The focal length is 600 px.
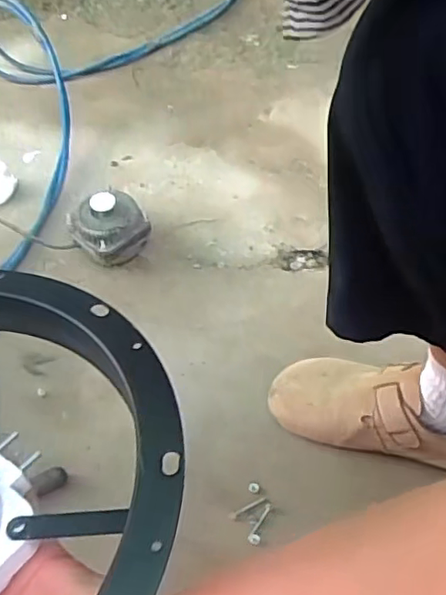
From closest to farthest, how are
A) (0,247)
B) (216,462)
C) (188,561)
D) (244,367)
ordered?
(188,561) → (216,462) → (244,367) → (0,247)

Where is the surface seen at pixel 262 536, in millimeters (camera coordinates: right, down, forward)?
(37, 223, 555)

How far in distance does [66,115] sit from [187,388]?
484 mm

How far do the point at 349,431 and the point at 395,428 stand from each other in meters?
0.044

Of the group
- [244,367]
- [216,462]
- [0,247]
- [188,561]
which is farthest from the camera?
[0,247]

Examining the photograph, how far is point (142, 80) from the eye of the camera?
0.975m

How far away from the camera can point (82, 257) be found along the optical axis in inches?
30.12

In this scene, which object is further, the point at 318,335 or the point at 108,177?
the point at 108,177

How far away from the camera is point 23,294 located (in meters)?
0.294

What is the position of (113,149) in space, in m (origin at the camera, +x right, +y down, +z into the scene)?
(-0.160, -0.217, 0.893)

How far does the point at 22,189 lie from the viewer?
2.766 feet

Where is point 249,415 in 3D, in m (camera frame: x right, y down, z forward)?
(0.028, 0.125, 0.638)

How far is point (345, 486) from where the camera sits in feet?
1.902

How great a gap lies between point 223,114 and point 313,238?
10.71 inches

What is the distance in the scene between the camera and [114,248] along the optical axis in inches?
28.76

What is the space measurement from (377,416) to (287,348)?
154 mm

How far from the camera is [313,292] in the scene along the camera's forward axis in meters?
0.725

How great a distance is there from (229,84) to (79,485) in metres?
0.670

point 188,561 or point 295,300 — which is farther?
point 295,300

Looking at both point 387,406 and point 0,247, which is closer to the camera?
point 387,406

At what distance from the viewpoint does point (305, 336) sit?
0.696 meters

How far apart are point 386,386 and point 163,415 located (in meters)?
0.379

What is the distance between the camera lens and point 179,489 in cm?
21.3
